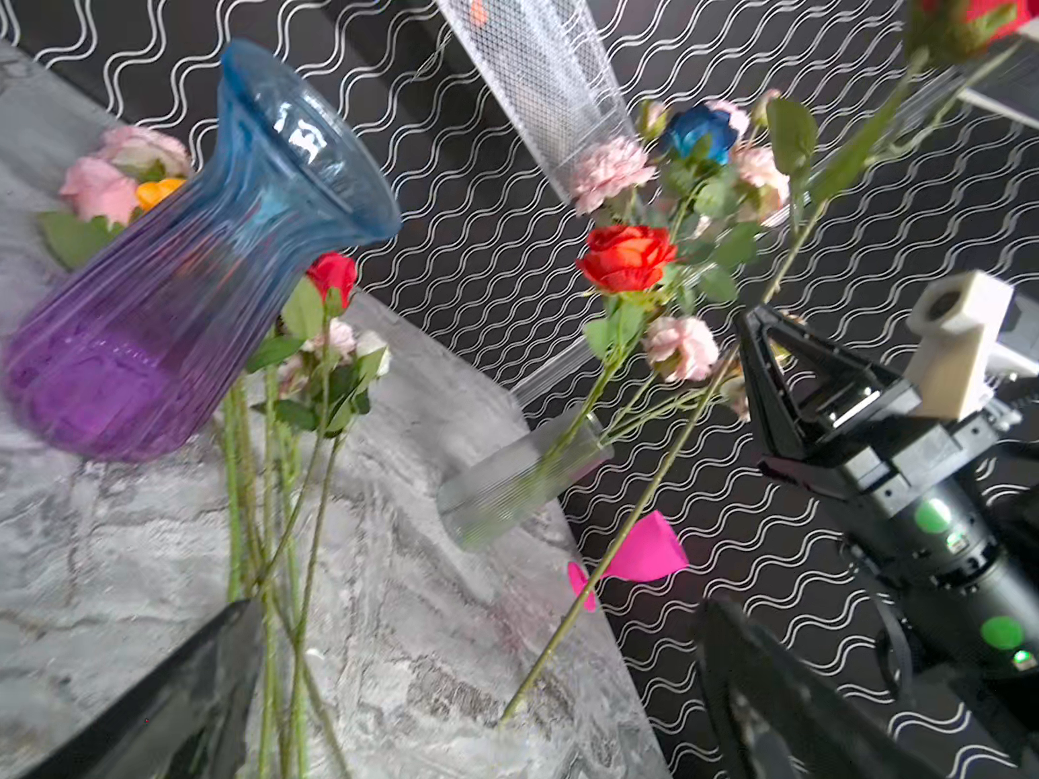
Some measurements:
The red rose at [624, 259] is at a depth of 15 in.
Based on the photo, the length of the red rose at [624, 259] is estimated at 3 in.
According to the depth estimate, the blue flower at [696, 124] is 17 in from the camera.
